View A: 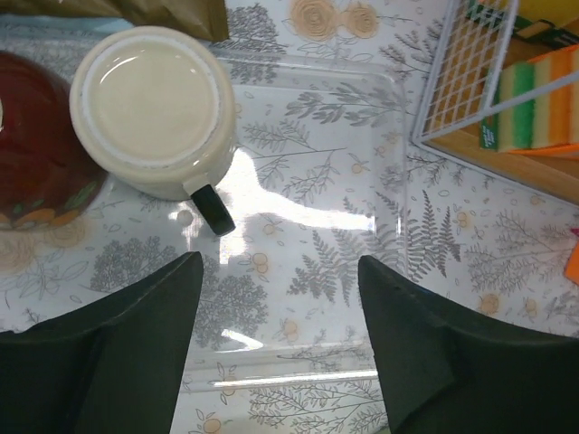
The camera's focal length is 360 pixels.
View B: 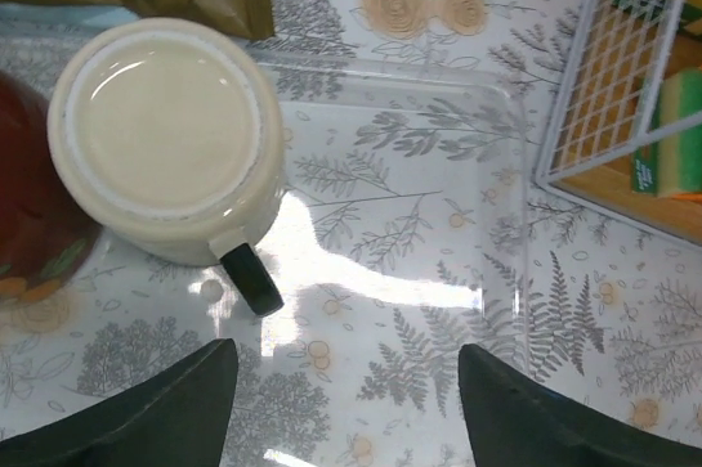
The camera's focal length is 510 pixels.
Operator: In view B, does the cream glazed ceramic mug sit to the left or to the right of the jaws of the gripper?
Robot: Left.
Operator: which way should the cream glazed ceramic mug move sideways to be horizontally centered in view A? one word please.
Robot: Right.
